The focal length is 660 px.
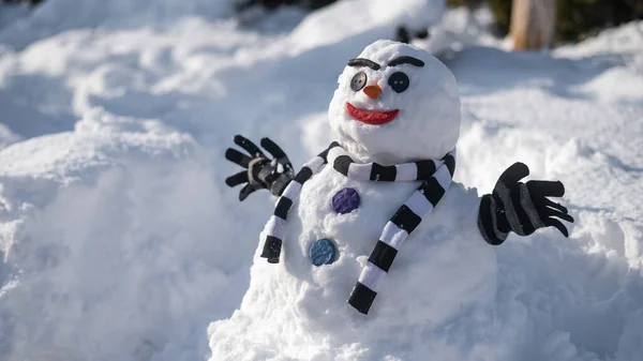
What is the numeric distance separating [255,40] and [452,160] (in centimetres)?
413

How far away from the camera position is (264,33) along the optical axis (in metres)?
6.50

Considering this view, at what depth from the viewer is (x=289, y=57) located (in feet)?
16.3

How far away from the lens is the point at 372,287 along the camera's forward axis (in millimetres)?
2037

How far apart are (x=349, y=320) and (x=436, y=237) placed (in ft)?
1.26

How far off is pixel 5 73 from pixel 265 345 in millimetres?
3930

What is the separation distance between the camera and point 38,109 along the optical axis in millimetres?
4629

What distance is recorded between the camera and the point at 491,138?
133 inches

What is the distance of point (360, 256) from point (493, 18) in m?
6.37

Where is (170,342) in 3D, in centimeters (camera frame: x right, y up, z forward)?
(-65, -69, 284)

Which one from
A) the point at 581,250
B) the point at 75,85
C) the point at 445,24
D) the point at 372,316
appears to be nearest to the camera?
the point at 372,316

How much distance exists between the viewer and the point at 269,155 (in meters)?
3.54

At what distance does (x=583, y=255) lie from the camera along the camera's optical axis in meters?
2.54

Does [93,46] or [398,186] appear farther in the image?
[93,46]

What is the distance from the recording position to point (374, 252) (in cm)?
206

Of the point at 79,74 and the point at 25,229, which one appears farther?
the point at 79,74

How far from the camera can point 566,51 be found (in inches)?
234

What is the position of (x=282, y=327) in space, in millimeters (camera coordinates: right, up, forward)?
(-139, -523, 2359)

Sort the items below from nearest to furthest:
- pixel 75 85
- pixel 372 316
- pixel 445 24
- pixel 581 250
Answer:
pixel 372 316 → pixel 581 250 → pixel 75 85 → pixel 445 24

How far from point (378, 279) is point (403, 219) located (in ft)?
0.66

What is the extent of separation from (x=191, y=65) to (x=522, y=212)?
371 centimetres

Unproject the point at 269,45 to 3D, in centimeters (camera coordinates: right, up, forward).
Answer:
(-45, 117, 575)
